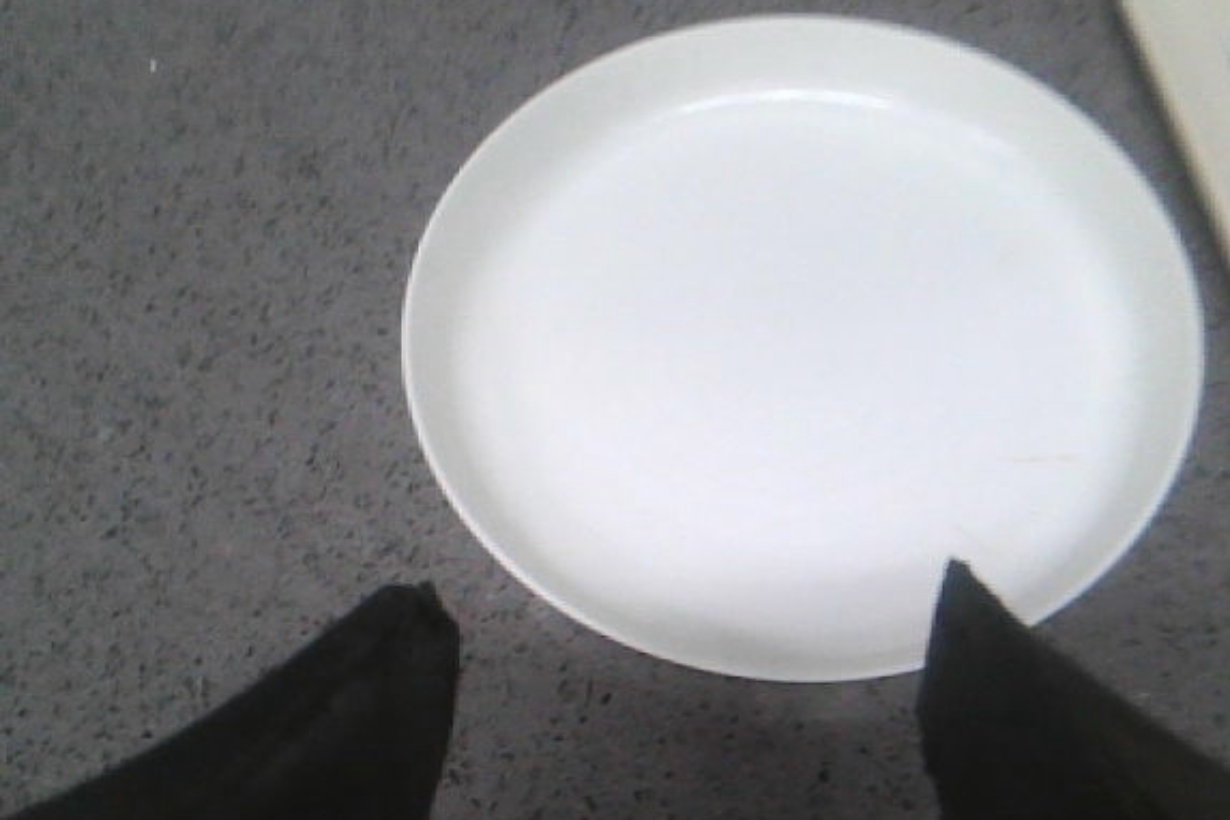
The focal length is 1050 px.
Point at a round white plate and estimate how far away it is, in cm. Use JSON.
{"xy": [799, 310], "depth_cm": 27.1}
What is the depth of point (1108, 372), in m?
0.251
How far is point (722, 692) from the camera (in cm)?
22.5
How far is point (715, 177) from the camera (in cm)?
29.3
